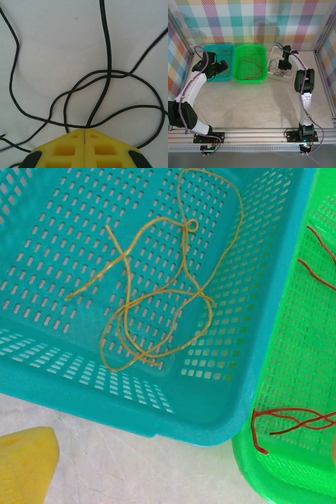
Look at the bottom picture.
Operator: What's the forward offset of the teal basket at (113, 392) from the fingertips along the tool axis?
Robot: I'd say 81 millimetres.
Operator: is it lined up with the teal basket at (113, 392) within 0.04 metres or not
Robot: No.
